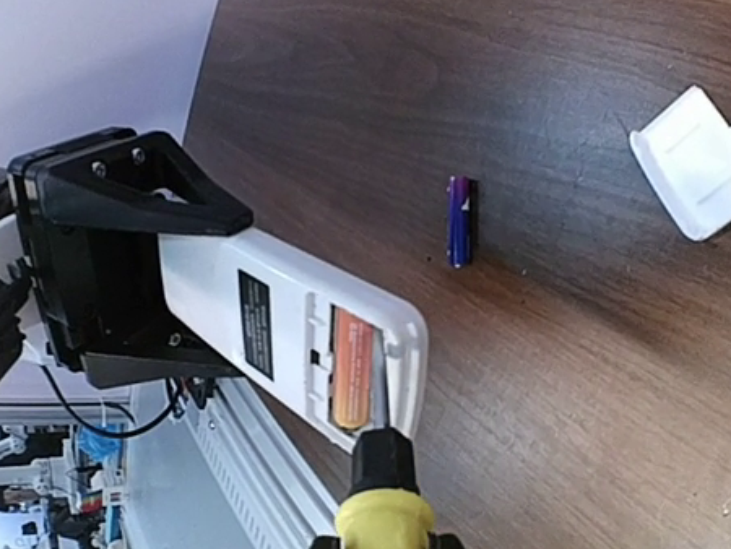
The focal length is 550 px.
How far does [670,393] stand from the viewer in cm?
17.7

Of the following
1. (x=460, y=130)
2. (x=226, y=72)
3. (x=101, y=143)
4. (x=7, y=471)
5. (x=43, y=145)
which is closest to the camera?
(x=101, y=143)

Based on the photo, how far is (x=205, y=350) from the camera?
215mm

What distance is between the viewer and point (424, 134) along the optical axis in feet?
0.962

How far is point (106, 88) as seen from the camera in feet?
2.003

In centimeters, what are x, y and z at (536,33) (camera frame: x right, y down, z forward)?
(8.0, -11.2, 23.2)

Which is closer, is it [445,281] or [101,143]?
[101,143]

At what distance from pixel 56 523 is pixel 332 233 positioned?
3.664m

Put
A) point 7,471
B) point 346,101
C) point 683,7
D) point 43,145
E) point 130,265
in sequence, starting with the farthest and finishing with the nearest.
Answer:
point 7,471 > point 43,145 > point 346,101 > point 130,265 > point 683,7

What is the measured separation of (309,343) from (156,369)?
86 millimetres

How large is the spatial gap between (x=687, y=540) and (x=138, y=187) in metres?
0.253

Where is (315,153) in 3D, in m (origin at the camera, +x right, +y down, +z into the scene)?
(-0.035, -0.086, 0.384)

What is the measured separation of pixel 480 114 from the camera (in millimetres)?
260

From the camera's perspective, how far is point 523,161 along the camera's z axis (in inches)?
9.38

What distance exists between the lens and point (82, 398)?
0.766 metres

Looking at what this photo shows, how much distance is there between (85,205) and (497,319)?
18.0cm

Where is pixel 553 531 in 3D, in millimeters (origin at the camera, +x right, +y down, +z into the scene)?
(81, 112, 213)

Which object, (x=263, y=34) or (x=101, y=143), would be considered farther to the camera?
(x=263, y=34)

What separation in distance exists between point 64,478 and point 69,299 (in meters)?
1.359

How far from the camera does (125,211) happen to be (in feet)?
0.587

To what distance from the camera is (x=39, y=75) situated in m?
0.560

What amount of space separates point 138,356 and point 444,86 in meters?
0.203

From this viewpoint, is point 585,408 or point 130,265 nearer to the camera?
point 585,408
